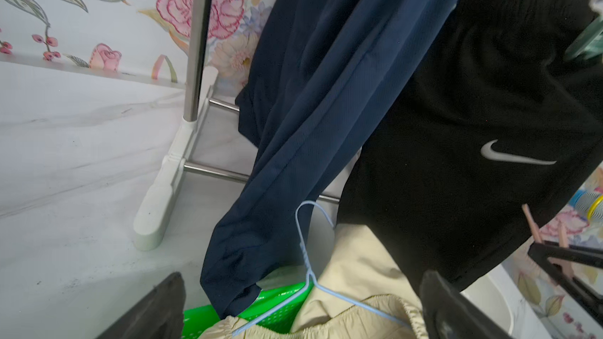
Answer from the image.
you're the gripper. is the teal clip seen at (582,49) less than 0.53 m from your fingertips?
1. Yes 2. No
1
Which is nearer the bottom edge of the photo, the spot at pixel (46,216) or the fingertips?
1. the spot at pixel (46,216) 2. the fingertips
2
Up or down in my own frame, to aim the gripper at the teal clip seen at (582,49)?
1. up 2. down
1
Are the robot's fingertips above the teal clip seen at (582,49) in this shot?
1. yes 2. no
2
